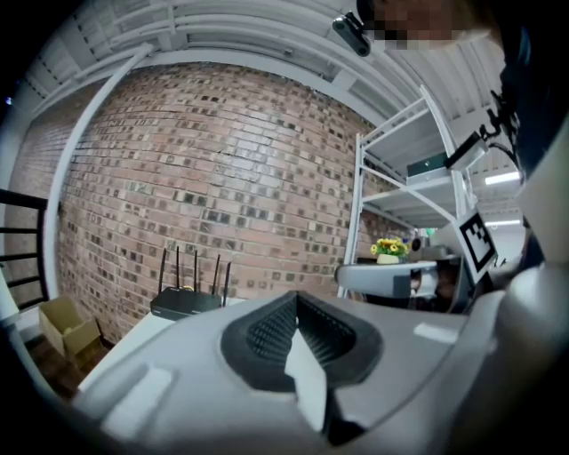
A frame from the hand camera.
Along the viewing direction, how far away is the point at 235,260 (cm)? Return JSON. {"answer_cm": 62}
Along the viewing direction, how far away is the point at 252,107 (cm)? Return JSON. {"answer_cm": 65}
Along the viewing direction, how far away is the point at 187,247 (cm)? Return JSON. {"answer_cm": 55}
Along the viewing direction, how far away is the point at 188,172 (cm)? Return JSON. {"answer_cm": 56}
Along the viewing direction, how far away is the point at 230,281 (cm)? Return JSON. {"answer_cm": 61}
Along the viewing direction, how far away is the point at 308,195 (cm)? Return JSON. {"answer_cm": 75}
